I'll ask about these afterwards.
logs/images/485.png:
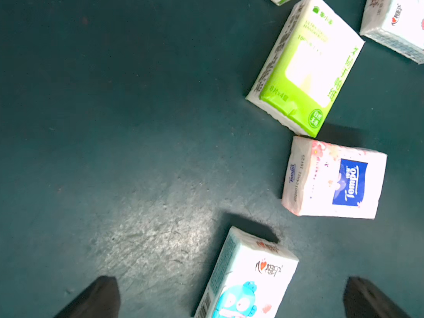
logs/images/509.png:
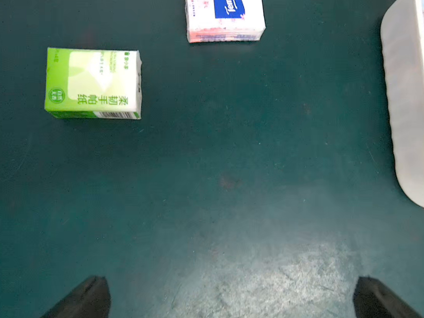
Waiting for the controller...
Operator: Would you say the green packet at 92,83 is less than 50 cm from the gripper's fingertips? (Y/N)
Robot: Y.
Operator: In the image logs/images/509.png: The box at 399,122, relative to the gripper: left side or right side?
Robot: Right.
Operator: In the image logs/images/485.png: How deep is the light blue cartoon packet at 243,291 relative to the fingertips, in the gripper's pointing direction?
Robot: The light blue cartoon packet at 243,291: 5.4 cm.
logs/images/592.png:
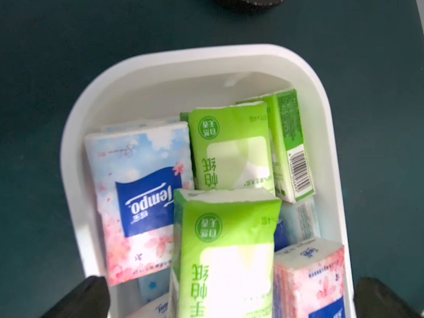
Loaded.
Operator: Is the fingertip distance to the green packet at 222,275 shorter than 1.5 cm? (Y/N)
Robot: N.
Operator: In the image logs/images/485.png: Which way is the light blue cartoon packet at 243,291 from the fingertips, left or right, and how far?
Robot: 0.7 cm to the right to line up with the light blue cartoon packet at 243,291.
